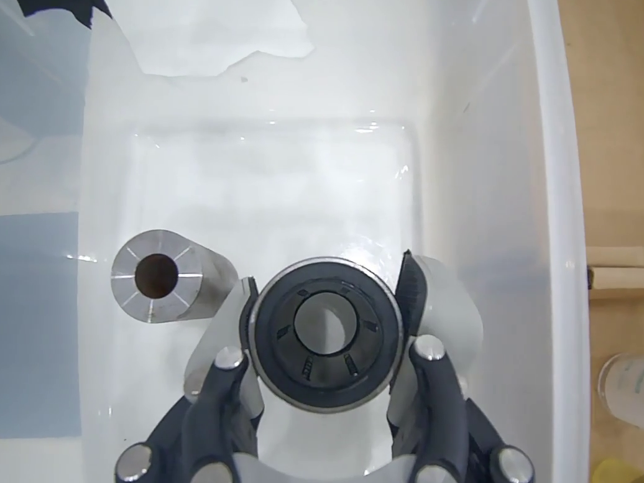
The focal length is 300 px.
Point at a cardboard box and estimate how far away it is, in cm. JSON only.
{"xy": [634, 122], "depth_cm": 17.3}
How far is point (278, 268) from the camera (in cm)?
17.0
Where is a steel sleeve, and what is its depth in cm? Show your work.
Pixel: (158, 283)
Edge pixels: (149, 322), (189, 241)
Size in the image = sqrt((189 - 149)^2 + (322 - 241)^2) = 90 px
True size: about 3.6 cm
Depth = focal length * true size / size in the image = 300 * 3.6 / 90 = 12.0 cm
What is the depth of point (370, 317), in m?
0.102
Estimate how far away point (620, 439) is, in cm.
16.0
